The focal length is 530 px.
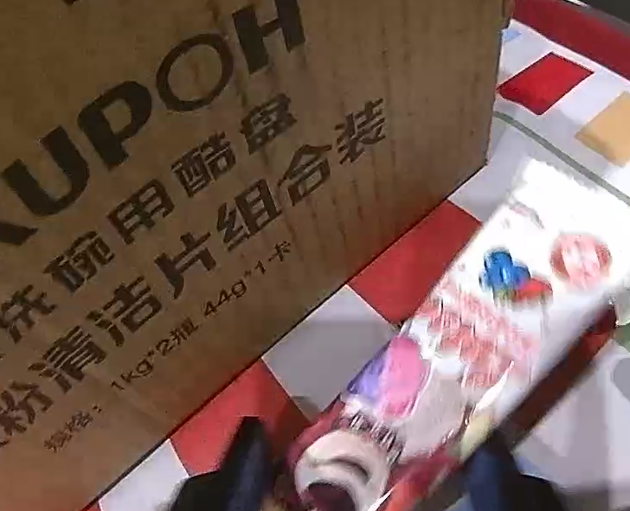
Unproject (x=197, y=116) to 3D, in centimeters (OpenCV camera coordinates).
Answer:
(-1.9, -2.2, 8.1)

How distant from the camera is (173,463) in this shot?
5.25 inches

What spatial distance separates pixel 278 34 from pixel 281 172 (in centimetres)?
3.0

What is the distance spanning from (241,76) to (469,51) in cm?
6.3

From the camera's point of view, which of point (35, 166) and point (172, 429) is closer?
point (35, 166)

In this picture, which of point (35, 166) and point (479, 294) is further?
point (479, 294)

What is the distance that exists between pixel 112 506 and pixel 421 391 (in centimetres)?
9.2

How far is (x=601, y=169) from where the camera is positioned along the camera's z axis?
0.523 feet

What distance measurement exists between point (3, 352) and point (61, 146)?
0.038m

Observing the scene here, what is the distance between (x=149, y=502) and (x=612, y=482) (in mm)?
121

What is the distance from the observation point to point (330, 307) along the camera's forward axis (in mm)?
150

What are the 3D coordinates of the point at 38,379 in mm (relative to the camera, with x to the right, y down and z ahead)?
(-53, 22, 90)

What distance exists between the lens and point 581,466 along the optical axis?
0.112 m

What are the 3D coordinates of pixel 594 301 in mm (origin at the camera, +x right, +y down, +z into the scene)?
(57, 9, 98)

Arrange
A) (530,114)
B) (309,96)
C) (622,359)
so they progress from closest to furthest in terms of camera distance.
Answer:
(309,96), (622,359), (530,114)

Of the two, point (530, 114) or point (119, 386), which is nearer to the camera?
point (119, 386)

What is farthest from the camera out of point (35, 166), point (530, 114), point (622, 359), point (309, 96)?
point (530, 114)

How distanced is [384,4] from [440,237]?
3.20 inches

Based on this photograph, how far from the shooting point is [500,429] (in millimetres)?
121

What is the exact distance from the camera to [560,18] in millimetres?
210

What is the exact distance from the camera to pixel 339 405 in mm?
116

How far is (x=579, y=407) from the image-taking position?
0.394 ft

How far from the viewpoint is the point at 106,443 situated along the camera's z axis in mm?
116
